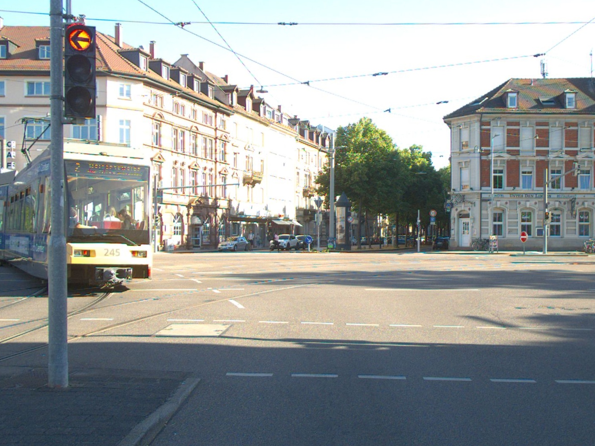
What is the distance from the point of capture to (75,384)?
6.37 metres

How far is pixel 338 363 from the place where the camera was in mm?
7582

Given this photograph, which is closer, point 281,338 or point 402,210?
point 281,338

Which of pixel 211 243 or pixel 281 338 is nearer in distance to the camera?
pixel 281 338

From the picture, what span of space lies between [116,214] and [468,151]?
44950 millimetres

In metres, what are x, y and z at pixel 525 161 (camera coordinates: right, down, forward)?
(19.47, -5.00, 56.93)

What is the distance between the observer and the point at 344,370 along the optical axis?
24.0 feet

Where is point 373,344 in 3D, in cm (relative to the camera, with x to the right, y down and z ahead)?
(99, 151, 878)

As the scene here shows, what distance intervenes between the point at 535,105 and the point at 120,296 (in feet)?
167

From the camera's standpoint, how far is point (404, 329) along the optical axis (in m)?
10.2

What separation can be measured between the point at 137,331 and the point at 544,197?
47547mm

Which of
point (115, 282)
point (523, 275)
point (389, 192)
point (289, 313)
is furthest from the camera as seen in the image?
point (389, 192)

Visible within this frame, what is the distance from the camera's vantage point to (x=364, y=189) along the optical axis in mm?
68982

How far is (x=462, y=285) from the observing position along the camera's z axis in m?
17.7

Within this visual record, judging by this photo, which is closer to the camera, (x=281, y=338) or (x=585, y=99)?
(x=281, y=338)

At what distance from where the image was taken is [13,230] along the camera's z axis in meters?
23.4

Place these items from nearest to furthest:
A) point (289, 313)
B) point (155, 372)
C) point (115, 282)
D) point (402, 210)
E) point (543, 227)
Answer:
point (155, 372) < point (289, 313) < point (115, 282) < point (543, 227) < point (402, 210)

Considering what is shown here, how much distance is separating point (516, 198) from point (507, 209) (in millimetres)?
1160

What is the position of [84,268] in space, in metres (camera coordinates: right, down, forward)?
(-4.65, 0.95, 15.14)

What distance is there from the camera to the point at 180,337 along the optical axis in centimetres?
899

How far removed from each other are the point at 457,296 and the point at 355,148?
54.0 m

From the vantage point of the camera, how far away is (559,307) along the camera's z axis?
13.4m

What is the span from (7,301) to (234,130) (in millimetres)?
65689
